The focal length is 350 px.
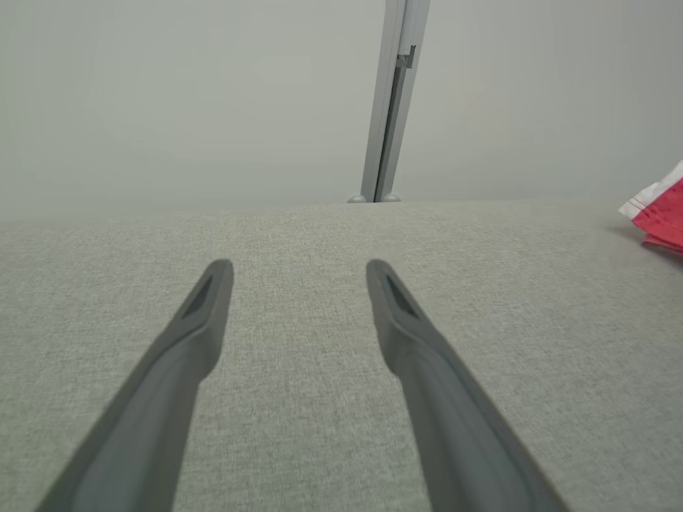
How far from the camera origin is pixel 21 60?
45.6 cm

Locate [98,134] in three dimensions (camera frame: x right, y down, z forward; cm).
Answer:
(-40.4, -20.3, 53.6)

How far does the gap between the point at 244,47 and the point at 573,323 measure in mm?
543

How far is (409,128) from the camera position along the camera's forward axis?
2.133 feet

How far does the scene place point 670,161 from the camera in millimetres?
800

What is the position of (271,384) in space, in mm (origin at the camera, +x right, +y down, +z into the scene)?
(-36, 65, 175)

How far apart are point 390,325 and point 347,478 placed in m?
0.095

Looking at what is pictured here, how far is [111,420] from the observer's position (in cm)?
5.5

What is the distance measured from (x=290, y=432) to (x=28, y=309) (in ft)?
0.615

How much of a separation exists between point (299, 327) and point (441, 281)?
0.109 metres

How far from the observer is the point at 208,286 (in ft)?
0.287

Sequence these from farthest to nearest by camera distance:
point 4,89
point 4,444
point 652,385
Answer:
point 4,89 → point 652,385 → point 4,444

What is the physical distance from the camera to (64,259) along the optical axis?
25.2 cm

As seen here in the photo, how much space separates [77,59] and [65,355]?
0.521 m

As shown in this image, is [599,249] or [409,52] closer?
[599,249]

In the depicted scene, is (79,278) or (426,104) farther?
(426,104)

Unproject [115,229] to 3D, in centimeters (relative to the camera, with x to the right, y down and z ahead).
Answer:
(-20.6, -2.4, 29.9)

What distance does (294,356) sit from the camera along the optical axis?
0.190 metres

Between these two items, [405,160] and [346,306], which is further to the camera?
[405,160]

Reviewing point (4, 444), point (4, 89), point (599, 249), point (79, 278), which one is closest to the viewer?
point (4, 444)

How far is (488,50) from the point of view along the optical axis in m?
0.596

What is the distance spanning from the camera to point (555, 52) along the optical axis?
619mm

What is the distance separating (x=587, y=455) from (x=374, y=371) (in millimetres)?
99
